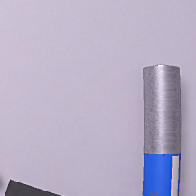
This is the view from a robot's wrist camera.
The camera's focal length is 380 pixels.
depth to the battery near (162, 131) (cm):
20.2
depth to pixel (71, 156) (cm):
20.9
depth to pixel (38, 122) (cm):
20.6
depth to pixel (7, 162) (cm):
20.1
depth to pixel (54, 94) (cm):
21.0
